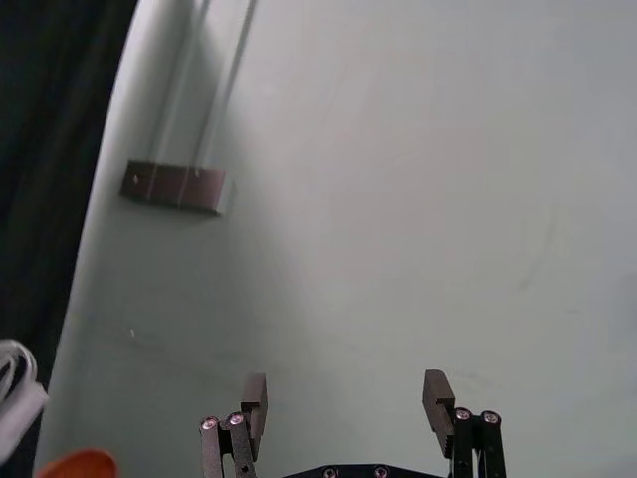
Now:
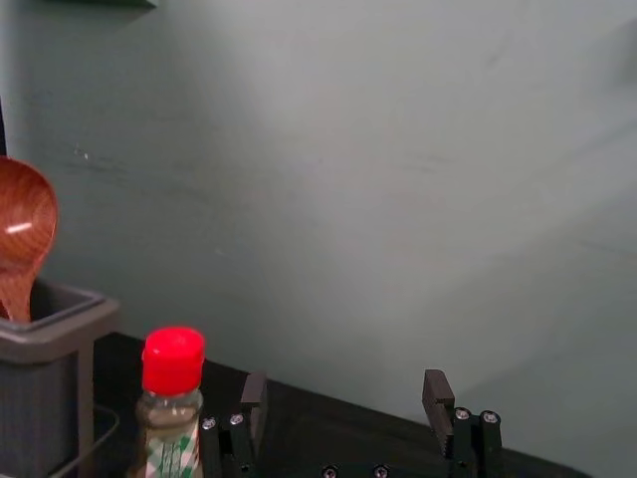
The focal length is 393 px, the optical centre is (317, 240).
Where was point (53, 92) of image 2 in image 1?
[119, 273]
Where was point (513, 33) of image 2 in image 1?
[541, 263]
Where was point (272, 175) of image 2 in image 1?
[309, 373]
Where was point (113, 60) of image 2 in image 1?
[178, 252]
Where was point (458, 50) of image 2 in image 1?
[490, 273]
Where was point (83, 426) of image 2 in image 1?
out of view
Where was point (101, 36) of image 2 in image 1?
[171, 232]
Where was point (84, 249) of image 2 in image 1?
[109, 427]
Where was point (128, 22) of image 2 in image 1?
[197, 224]
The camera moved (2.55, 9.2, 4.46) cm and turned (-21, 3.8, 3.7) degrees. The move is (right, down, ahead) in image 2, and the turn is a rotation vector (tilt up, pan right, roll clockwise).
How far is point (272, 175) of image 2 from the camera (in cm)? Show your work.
Match in image 1: (309, 373)
Lens distortion: small
With the camera's turn undone = (309, 373) rotated by (21, -3.8, -3.7) degrees = (287, 225)
Parallax in y = 225 - 175 = 50 px
Pixels from centre = 225 - 240 = -15 px
Depth = (focal length · move down - pixels from centre · move ahead) / parallax = (393 · 9.2 - (-15) · 4.46) / 50 = (3615.6 - (-66.9)) / 50 = 3682.5 / 50 = 73.7 cm
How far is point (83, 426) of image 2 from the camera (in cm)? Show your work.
Match in image 1: out of view, so can't triangulate
Estimated depth ≈ 21.7 cm
